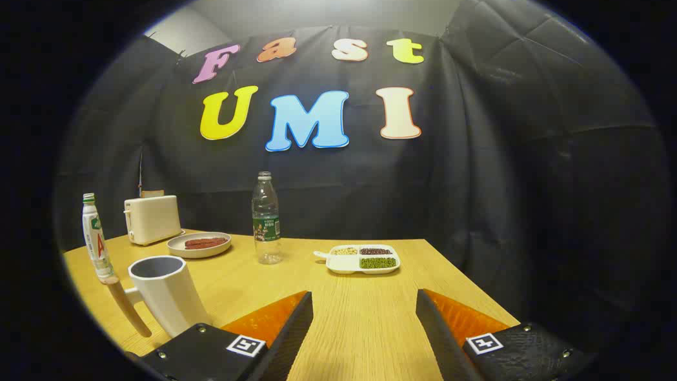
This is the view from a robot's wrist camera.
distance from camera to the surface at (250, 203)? approximately 777 millimetres
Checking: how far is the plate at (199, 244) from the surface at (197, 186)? approximately 429 millimetres
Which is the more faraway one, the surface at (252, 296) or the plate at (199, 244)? the plate at (199, 244)
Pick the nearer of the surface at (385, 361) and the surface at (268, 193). the surface at (385, 361)
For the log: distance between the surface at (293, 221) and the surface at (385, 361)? approximately 665 millimetres
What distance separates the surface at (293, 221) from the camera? approximately 763 millimetres
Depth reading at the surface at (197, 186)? approximately 796 millimetres
